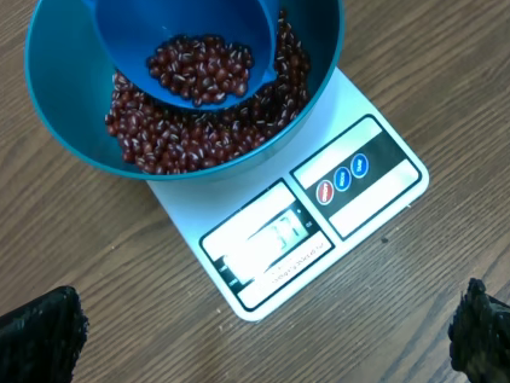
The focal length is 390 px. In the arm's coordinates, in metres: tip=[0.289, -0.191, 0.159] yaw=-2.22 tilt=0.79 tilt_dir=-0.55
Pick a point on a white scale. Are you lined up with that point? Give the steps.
White scale: at (270, 222)
Going straight down, the gripper lands at: (299, 306)
Gap right in the picture ≈ -0.017 m
Gap up in the picture ≈ 0.051 m
Picture right, in the arm's axes = (cos(yaw), sin(yaw)) = (cos(-2.22), sin(-2.22)) = (-0.605, -0.797)
Picture up, in the arm's axes = (-sin(yaw), cos(yaw)) = (0.797, -0.605)
Move = gap right × picture right + gap up × picture up = -0.017 × (-0.605, -0.797) + 0.051 × (0.797, -0.605) = (0.051, -0.017) m
New position = tip + move = (0.289, -0.191) + (0.051, -0.017) = (0.340, -0.208) m
Distance to move = √(0.051² + (-0.017)²) = 0.054 m
Lined up (within 0.02 m)? 0.054 ≥ 0.02, so no
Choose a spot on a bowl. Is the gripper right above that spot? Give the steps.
Bowl: at (69, 65)
Going straight down, the gripper lands at: (299, 306)
Gap right in the picture ≈ -0.131 m
Gap up in the picture ≈ 0.133 m
Picture right, in the arm's axes = (cos(yaw), sin(yaw)) = (cos(-2.22), sin(-2.22)) = (-0.605, -0.797)
Picture up, in the arm's axes = (-sin(yaw), cos(yaw)) = (0.797, -0.605)
Move = gap right × picture right + gap up × picture up = -0.131 × (-0.605, -0.797) + 0.133 × (0.797, -0.605) = (0.185, 0.024) m
New position = tip + move = (0.289, -0.191) + (0.185, 0.024) = (0.474, -0.167) m
Distance to move = √(0.185² + 0.024²) = 0.187 m
Lined up (within 0.02 m)? 0.187 ≥ 0.02, so no
